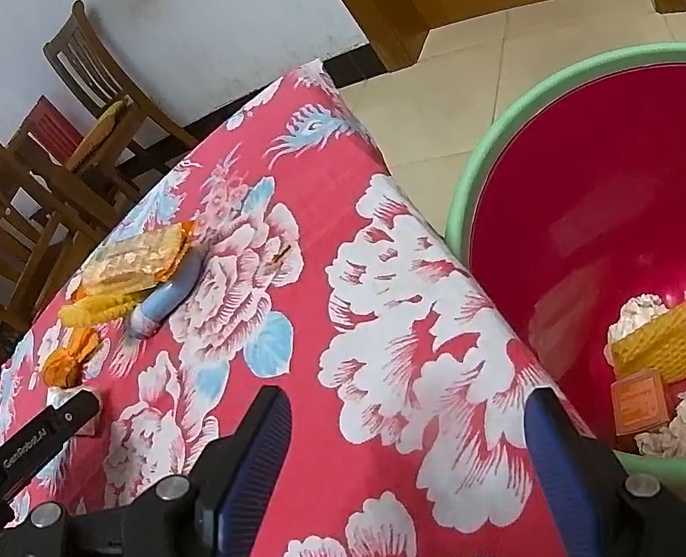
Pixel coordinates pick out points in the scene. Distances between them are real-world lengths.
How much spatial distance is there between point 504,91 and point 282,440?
119.3cm

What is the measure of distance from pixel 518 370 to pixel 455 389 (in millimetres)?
24

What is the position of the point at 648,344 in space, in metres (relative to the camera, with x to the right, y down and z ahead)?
(0.239, 0.053, 0.310)

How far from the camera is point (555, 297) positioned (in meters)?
0.321

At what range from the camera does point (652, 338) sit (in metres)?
0.309

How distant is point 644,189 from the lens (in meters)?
0.280

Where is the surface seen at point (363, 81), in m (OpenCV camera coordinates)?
(0.057, -0.682, 1.521)

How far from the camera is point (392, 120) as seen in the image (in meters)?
1.301

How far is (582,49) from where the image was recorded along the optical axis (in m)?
1.012

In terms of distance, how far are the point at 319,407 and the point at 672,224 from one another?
0.988ft

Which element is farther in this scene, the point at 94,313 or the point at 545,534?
the point at 94,313

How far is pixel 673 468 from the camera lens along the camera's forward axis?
11.9 cm

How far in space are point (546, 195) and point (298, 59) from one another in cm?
148.3

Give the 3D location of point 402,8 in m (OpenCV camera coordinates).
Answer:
(0.170, -0.892, 1.357)

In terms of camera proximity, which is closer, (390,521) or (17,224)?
(390,521)

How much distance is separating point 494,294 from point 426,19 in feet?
4.953

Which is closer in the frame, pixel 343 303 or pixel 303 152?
pixel 343 303

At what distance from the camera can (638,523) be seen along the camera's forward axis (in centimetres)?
5.9

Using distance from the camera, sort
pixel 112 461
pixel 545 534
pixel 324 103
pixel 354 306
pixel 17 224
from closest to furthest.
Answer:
pixel 545 534 → pixel 354 306 → pixel 112 461 → pixel 324 103 → pixel 17 224

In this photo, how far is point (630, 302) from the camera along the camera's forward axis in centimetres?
35.1

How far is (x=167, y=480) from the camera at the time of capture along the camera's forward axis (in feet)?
0.267

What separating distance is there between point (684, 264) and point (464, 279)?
0.917ft

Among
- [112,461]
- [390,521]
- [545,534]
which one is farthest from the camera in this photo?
[112,461]
